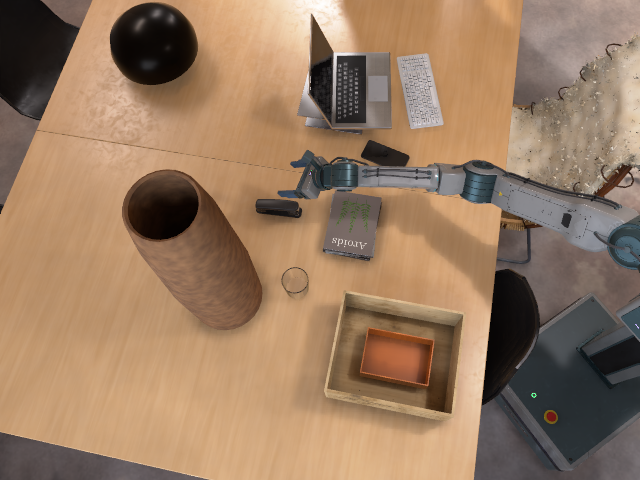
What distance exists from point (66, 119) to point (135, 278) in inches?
26.42

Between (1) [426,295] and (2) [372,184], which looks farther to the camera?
(1) [426,295]

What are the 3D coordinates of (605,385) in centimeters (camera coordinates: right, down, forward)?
(102.8, 52.4, 210.8)

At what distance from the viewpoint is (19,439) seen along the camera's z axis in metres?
2.393

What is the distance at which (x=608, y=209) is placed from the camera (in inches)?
51.89

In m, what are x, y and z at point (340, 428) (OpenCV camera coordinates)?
(0.058, 0.530, 1.647)

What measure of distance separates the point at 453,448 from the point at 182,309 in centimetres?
88.7

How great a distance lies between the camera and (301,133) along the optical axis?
6.559ft

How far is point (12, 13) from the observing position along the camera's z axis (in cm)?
234.2

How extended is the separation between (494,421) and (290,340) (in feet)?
3.491

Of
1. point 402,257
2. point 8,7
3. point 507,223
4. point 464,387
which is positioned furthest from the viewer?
point 8,7

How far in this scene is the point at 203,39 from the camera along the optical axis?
7.103 ft

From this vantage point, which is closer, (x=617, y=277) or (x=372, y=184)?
(x=372, y=184)

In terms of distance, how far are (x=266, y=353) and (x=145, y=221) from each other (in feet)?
1.974

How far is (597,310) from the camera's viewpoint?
7.240 feet

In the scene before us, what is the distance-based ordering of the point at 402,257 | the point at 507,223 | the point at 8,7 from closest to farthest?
the point at 402,257 → the point at 507,223 → the point at 8,7

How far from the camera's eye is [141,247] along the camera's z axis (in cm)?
119.8

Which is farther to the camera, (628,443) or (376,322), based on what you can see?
(628,443)

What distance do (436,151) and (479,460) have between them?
4.010ft

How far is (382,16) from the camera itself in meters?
2.163

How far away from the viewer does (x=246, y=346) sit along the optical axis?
174.4 cm

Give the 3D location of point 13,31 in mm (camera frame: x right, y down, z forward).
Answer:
(-1243, -846, 2374)

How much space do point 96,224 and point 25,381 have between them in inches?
20.58
